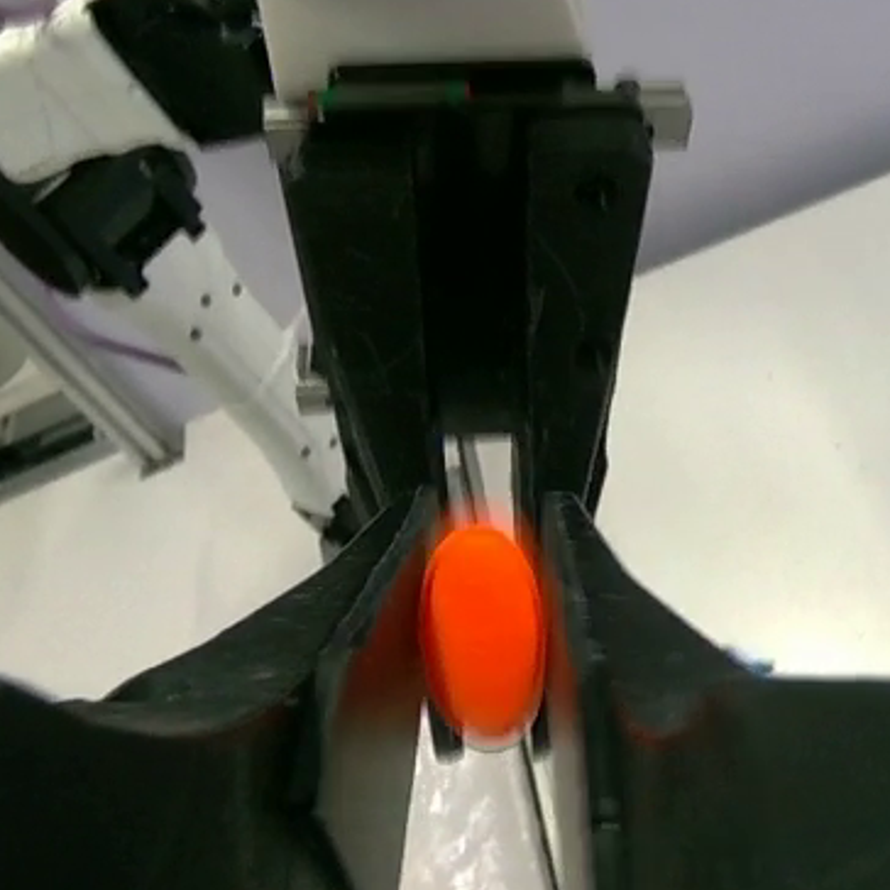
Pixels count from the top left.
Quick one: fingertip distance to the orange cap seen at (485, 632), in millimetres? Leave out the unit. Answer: 29
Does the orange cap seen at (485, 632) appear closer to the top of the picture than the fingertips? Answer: no
